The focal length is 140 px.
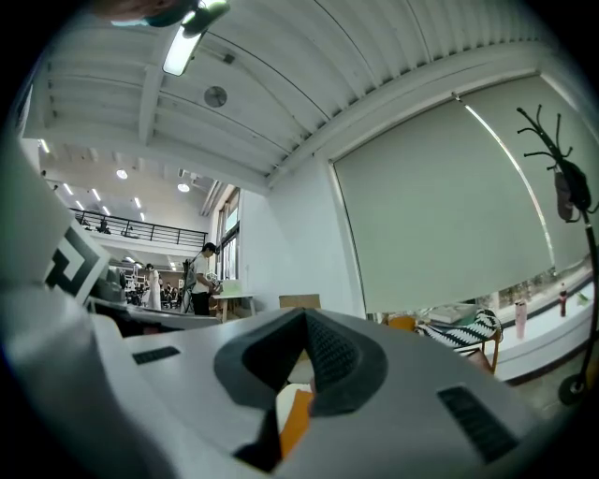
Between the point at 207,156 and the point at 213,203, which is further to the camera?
the point at 213,203

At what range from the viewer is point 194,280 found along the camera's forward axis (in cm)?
173.9

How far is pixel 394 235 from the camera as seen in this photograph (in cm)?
110.7

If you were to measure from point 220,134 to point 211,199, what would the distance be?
5159 mm

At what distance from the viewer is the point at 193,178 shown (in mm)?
4760

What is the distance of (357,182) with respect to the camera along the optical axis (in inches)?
55.77

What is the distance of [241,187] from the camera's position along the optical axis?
2047 mm

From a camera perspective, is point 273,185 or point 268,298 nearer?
point 268,298

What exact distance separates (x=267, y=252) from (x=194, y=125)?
6.364ft

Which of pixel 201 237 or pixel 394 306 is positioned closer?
pixel 394 306

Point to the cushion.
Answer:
(295, 424)

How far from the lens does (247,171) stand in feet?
6.542

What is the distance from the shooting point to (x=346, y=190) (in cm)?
150.8

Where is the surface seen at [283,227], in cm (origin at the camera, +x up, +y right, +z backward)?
(16.0, -27.8, -190.3)

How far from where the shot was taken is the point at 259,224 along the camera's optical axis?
2.380 metres

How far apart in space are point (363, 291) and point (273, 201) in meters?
1.783

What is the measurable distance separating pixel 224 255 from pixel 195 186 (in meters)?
4.321

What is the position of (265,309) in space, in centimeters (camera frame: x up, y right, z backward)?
(-103.0, -56.6, -193.4)
